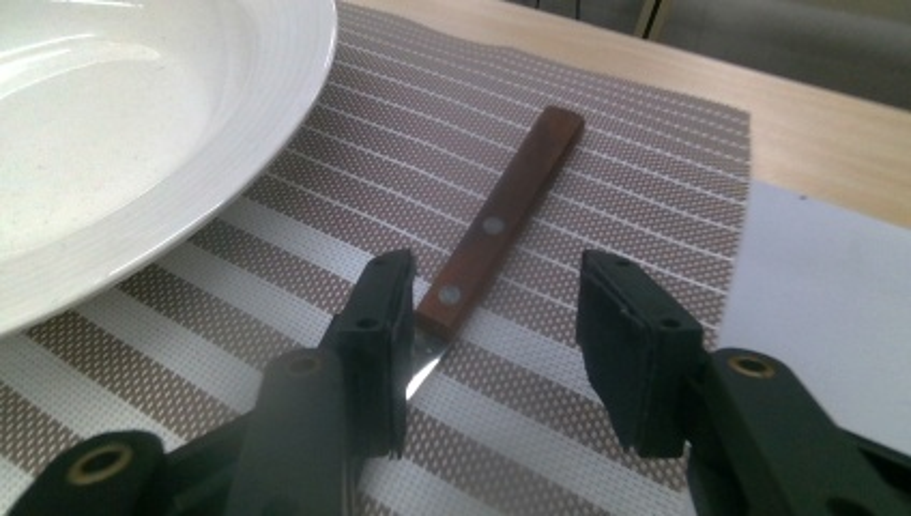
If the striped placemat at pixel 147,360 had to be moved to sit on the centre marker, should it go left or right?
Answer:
right
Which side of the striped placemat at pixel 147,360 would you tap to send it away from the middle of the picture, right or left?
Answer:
right
